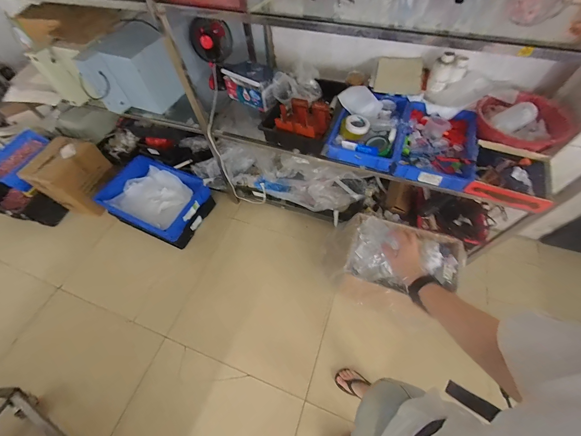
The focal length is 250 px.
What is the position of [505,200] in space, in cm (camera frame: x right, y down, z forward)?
(77.9, -6.3, 90.6)

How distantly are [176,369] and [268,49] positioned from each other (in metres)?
1.72

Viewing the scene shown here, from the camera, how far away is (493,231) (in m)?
1.49

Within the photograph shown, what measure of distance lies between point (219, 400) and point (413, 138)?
4.815ft

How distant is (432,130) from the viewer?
3.540ft

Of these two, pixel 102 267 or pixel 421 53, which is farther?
pixel 102 267

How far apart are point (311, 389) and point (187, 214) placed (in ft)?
3.81

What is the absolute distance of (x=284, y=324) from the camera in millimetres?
1328

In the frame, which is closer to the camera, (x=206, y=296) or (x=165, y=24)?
(x=165, y=24)

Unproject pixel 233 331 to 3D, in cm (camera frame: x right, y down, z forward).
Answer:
(-29.1, 58.3, 128.4)

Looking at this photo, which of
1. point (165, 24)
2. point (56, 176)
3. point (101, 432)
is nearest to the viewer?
point (165, 24)

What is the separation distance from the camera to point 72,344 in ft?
4.34

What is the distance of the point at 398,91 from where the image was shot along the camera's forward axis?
116.3 centimetres

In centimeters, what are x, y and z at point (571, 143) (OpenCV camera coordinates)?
(115.5, -30.7, 103.0)

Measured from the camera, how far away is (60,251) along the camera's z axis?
177.9 cm

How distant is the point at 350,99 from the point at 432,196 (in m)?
0.70

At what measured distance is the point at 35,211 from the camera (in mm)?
1659

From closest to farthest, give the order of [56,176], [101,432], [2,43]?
[101,432] < [56,176] < [2,43]

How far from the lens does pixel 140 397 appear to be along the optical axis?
45.53 inches

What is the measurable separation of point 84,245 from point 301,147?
178.8 centimetres

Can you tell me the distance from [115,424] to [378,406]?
118.4 centimetres

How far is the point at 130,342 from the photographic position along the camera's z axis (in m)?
1.28
